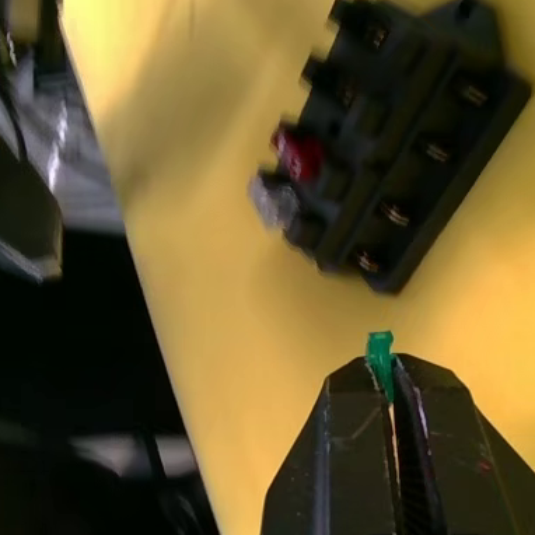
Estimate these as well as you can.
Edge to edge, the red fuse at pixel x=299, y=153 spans 11 mm.
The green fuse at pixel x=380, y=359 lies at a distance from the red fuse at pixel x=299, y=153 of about 69 mm.
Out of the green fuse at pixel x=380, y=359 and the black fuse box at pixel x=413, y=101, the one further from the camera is the black fuse box.
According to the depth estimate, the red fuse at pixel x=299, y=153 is 140 mm from the camera.
